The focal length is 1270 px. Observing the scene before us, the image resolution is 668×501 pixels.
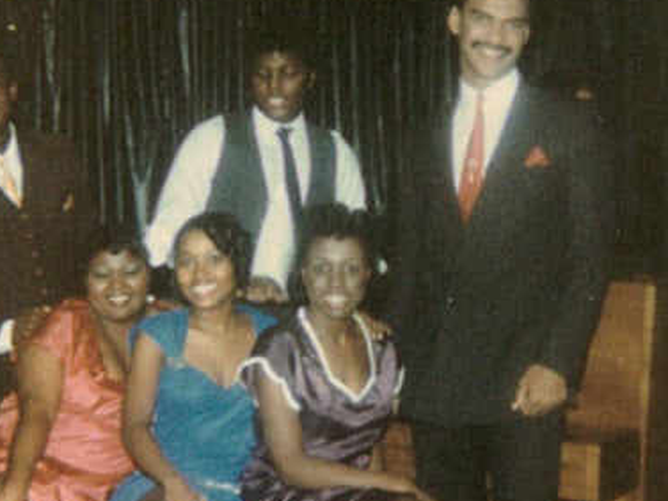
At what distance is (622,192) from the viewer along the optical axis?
5198 mm

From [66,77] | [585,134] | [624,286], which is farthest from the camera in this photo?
[66,77]

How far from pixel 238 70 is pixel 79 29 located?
2.40ft

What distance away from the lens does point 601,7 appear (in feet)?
17.2

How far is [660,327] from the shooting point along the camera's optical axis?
3.87m

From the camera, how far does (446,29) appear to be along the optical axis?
559 cm

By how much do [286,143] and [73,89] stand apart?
1.54m

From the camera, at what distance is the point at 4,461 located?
3.17 meters

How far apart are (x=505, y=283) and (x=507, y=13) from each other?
1.96 ft

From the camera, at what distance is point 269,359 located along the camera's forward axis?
3014 mm

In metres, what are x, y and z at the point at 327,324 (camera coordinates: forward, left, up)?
(3.08, 0.02, -0.18)

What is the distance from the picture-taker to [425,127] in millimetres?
2968

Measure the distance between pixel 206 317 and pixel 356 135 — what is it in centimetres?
264

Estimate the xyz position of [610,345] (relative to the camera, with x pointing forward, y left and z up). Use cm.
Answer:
(387, -84, -29)

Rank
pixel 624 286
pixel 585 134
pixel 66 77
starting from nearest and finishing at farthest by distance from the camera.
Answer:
pixel 585 134 < pixel 624 286 < pixel 66 77

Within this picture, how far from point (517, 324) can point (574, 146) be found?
416 mm

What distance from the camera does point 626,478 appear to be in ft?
12.1

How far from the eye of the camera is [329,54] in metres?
5.63

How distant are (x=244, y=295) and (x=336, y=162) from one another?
2.49 ft

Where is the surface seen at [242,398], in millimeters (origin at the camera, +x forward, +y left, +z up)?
(3157, 228, -370)

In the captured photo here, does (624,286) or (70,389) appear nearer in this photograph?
(70,389)

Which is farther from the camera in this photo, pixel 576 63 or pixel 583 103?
pixel 576 63

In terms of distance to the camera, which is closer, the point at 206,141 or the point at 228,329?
the point at 228,329
